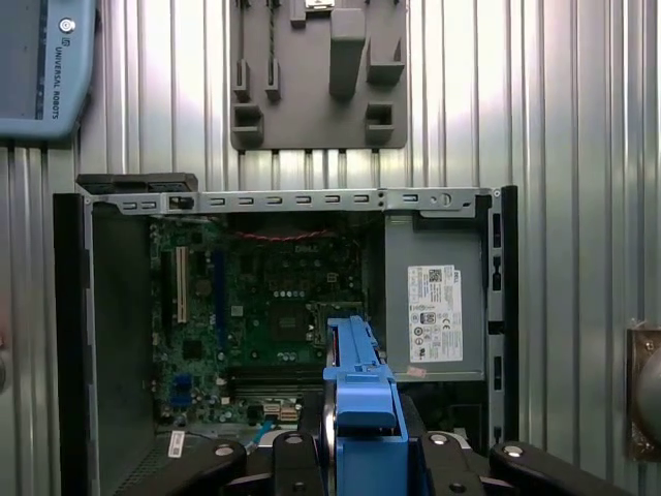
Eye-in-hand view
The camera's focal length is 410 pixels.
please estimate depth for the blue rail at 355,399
12.2 cm
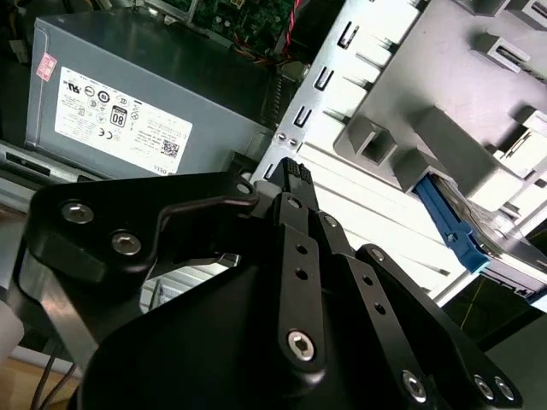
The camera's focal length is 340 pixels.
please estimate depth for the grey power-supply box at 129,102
19.6 cm
